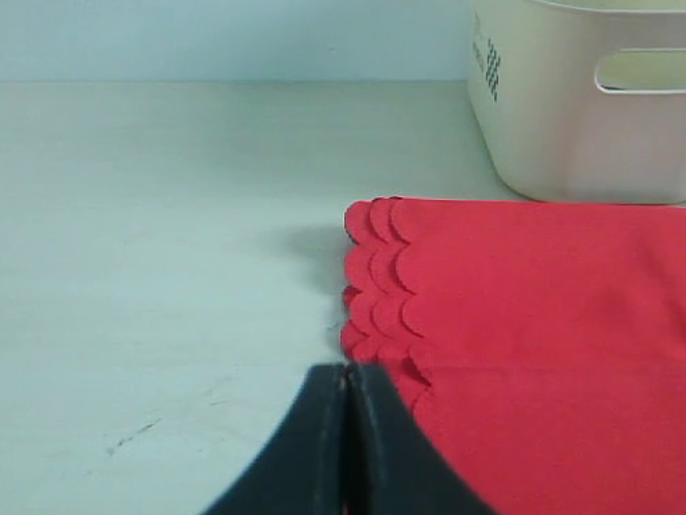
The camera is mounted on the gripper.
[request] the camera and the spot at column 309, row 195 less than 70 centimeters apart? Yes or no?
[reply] yes
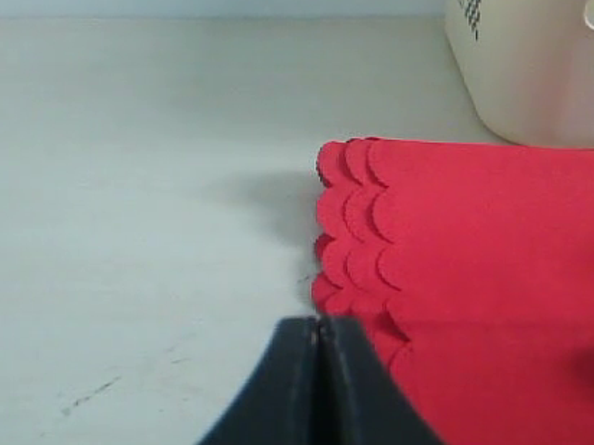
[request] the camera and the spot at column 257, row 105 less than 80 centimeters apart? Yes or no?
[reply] yes
